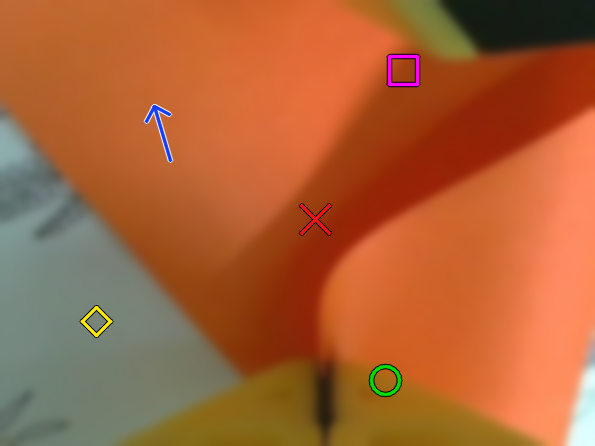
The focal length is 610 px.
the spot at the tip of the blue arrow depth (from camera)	0.09 meters.
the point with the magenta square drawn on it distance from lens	0.10 meters.
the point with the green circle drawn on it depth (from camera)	0.08 meters.
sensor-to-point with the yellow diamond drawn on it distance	0.09 meters.
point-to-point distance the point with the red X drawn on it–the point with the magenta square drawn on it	0.03 meters.
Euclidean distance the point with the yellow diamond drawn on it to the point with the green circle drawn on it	0.04 meters.
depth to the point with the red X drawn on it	0.10 meters.
